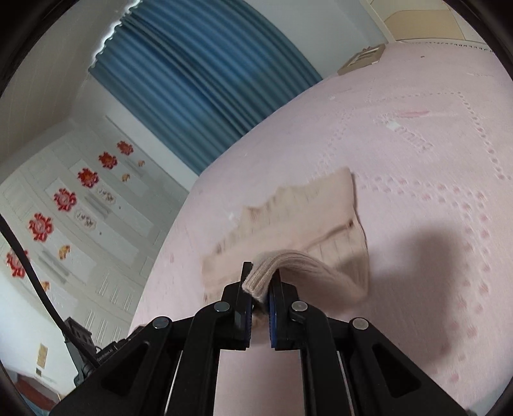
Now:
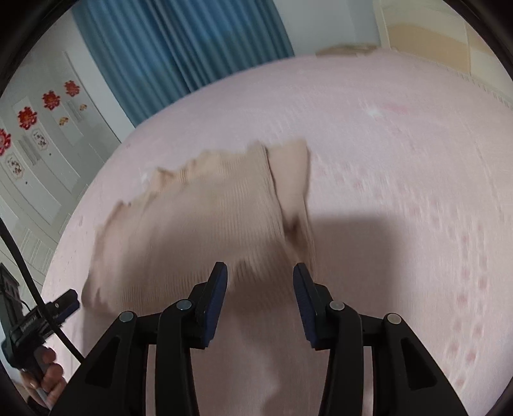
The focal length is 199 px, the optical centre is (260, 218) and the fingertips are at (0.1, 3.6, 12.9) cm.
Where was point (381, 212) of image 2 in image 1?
[403, 204]
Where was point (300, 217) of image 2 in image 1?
[354, 224]
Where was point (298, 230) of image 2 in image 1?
[353, 234]
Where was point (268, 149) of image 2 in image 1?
[325, 178]
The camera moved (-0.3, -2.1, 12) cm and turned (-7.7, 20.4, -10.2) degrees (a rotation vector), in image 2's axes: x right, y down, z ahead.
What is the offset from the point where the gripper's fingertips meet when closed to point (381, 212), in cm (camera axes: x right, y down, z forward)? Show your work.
Same point in image 1: (403, 204)
Lens distortion: too large to triangulate
Depth ~ 17.5 cm
Right of the camera ~ 12.2 cm
Down from the camera ~ -0.6 cm
From the fingertips = (right, down, depth) - fingertips = (12.2, -0.6, 17.5) - (0.1, 3.6, 12.9) = (12.1, -4.2, 4.6) cm
Would closing now pinch that exact spot? no
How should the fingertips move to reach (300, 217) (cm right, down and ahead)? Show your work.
Same point in image 1: (354, 224)
Lens distortion: too large to triangulate
Depth ~ 19.8 cm
Right of the camera = (x - centre x) * depth / focal length = (300 - 260) * 19.8 / 199 = 4.0 cm
Down from the camera = (y - centre y) * depth / focal length = (217 - 218) * 19.8 / 199 = -0.1 cm
From the fingertips = (right, down, depth) - fingertips = (4.0, -0.1, 19.8) - (0.1, 3.6, 12.9) = (3.9, -3.7, 6.9) cm
Would closing now pinch that exact spot? no
